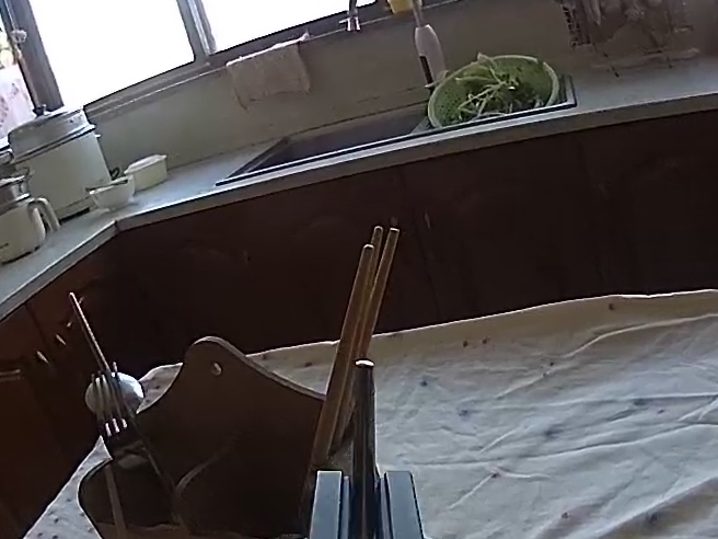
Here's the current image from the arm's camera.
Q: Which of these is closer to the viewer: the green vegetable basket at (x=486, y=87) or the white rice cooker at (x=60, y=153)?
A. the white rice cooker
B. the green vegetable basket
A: B
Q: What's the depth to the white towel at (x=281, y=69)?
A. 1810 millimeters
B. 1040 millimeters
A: A
